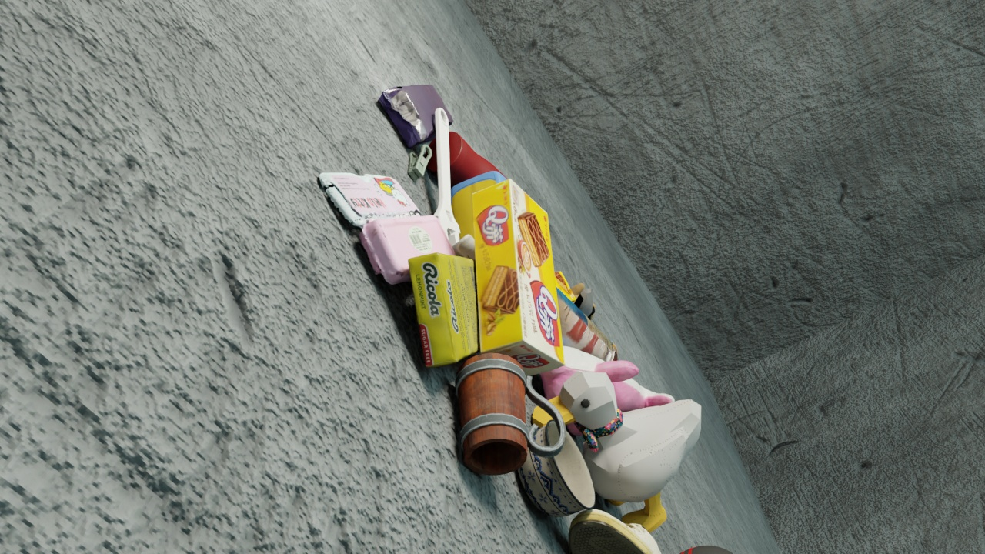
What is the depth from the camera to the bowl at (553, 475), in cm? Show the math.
Edge pixels: (538, 428), (576, 513)
Actual span parallel to the image plane ≈ 11.3 cm
Apparent span = √((576 - 538)² + (513 - 428)²) = 93 px
Focal length ≈ 710 px
Distance from the camera = focal length · actual span / apparent span = 710 · 11.3 / 93 = 86.3 cm
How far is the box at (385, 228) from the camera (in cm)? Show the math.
Edge pixels: (334, 172), (404, 282)
Actual span parallel to the image plane ≈ 15.9 cm
Apparent span = √((404 - 334)² + (282 - 172)²) = 130 px
Distance from the camera = focal length · actual span / apparent span = 710 · 15.9 / 130 = 86.8 cm
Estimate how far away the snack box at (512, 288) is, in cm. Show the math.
Edge pixels: (512, 180), (525, 371)
Actual span parallel to the image plane ≈ 24.3 cm
Apparent span = √((525 - 512)² + (371 - 180)²) = 191 px
Distance from the camera = focal length · actual span / apparent span = 710 · 24.3 / 191 = 90.3 cm
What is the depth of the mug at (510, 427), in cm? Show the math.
Edge pixels: (498, 353), (498, 475)
Actual span parallel to the image plane ≈ 13.4 cm
Apparent span = 475 - 353 = 122 px
Distance from the camera = focal length · actual span / apparent span = 710 · 13.4 / 122 = 78.0 cm
